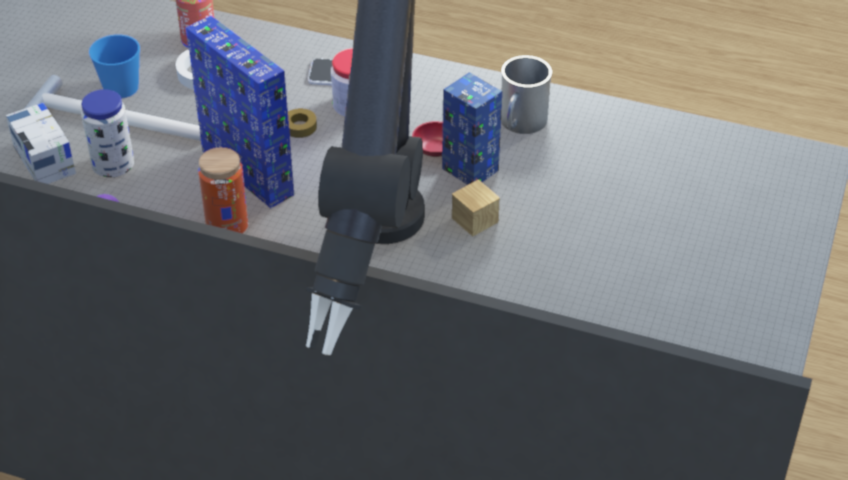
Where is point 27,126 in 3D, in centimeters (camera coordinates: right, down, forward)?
(-67.2, -19.2, 256.1)

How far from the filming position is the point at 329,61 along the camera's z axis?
2.795 metres

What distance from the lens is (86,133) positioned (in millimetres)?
2519

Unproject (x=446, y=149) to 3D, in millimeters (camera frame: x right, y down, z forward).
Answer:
(38, -153, 2552)

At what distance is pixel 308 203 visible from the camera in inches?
99.63

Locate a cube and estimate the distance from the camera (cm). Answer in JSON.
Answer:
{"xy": [475, 208], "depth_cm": 244.1}

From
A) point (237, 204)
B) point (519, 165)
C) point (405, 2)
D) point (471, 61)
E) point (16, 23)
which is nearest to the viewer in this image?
point (405, 2)

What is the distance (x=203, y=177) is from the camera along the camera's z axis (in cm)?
238.3

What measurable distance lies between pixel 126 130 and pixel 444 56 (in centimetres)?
150.0

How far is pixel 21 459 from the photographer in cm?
288.6

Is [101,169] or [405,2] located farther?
[101,169]

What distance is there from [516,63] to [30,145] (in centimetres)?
84.3

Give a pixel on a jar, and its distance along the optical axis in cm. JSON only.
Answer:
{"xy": [223, 190], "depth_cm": 238.6}

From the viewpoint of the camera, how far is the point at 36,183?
91.73 inches

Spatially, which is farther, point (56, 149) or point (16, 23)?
point (16, 23)

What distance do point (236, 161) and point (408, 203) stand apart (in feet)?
0.963

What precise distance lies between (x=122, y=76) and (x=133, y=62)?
1.27 inches

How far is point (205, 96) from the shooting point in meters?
2.506

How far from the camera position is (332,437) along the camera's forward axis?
2488 mm
